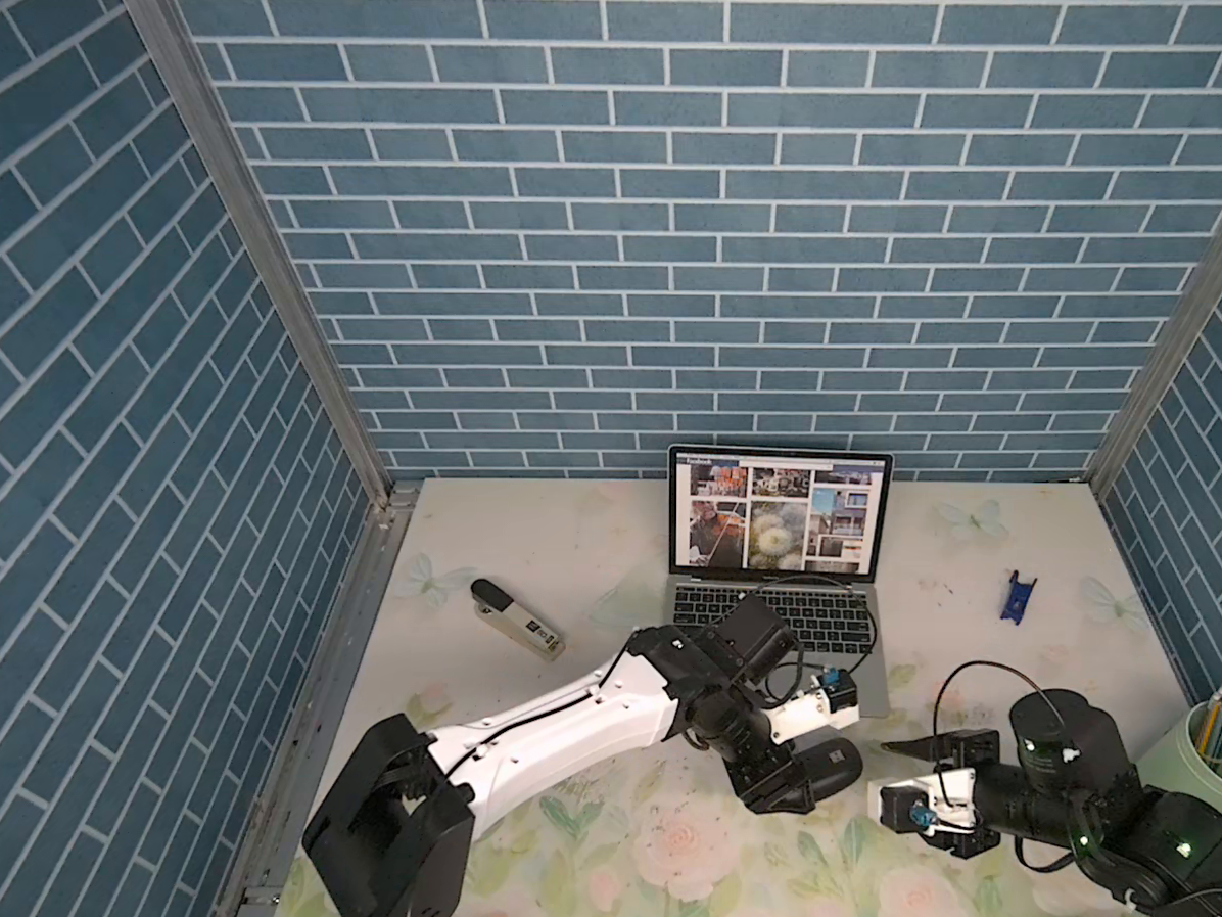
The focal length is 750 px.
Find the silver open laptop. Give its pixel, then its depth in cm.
(809, 522), 104.8 cm
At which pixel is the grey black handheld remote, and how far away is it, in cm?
(491, 602), 102.6 cm
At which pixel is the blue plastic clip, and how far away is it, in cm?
(1020, 591), 108.3 cm
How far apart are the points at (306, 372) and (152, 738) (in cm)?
53.1
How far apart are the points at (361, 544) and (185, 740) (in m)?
0.461
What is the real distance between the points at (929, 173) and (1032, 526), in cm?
58.1
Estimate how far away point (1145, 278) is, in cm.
99.5
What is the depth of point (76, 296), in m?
0.674
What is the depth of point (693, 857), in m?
0.859
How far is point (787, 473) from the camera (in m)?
1.014
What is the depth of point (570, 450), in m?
1.218
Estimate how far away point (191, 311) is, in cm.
81.7
